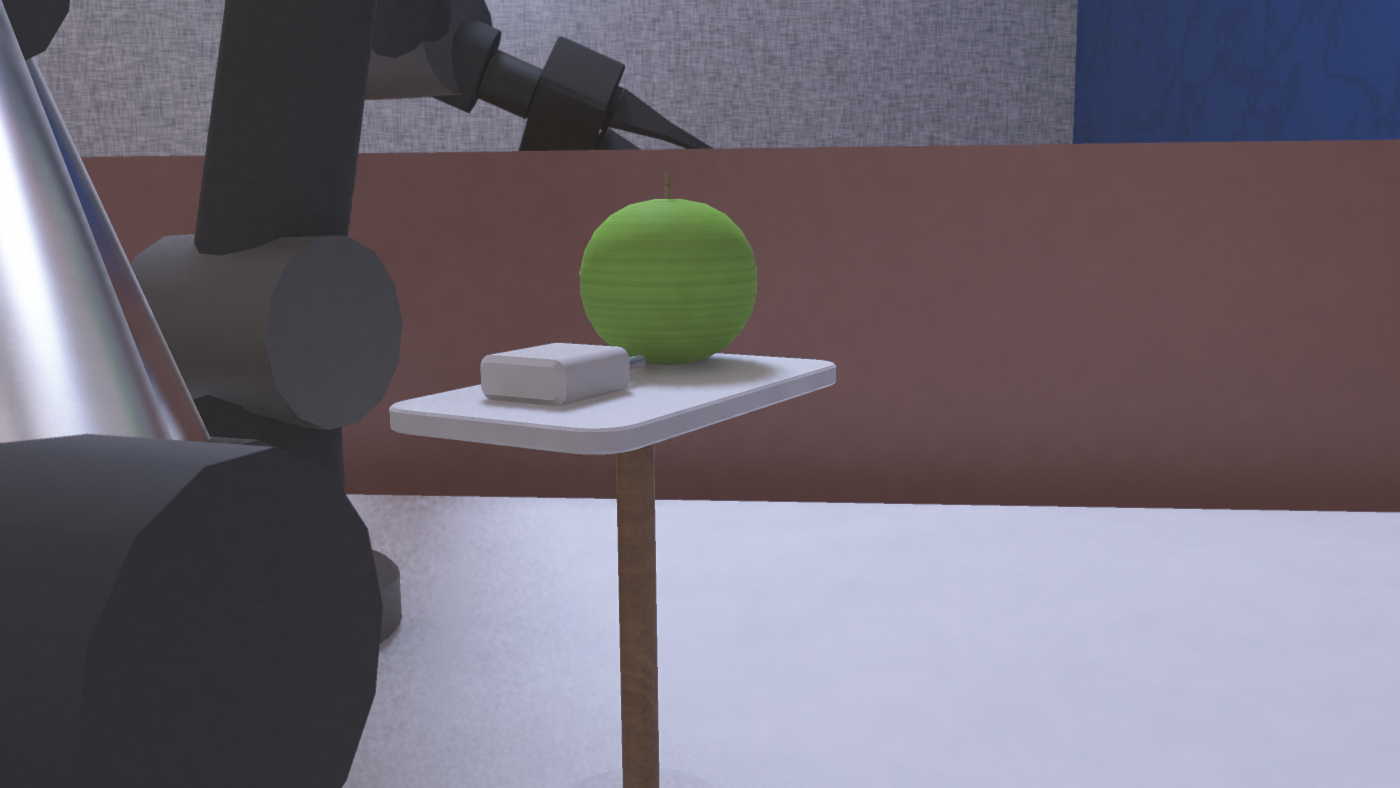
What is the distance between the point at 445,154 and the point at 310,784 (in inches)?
35.64

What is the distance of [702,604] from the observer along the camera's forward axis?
2.507ft

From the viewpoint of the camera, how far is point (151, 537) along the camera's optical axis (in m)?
0.20

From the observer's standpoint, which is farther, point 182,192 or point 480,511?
point 182,192

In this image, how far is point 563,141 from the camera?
113.4 cm

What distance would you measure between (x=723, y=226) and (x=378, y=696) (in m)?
0.30

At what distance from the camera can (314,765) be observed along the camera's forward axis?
0.781 feet

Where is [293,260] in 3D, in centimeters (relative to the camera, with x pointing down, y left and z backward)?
(-6.6, 20.1, -63.7)

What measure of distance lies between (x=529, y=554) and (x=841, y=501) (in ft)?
1.07

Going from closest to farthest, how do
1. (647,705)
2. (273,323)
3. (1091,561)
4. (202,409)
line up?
(647,705)
(273,323)
(202,409)
(1091,561)

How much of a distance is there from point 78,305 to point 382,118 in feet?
12.03

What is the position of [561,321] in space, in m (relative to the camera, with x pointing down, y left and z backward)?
(-0.062, 0.118, -1.100)

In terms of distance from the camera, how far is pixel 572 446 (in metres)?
0.39

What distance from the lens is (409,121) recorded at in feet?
12.38

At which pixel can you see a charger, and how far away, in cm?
(556, 373), 42.0 cm

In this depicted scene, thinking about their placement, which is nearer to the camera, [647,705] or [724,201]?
[647,705]

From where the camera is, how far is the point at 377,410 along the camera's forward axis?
44.54 inches

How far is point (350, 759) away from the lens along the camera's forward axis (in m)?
0.25
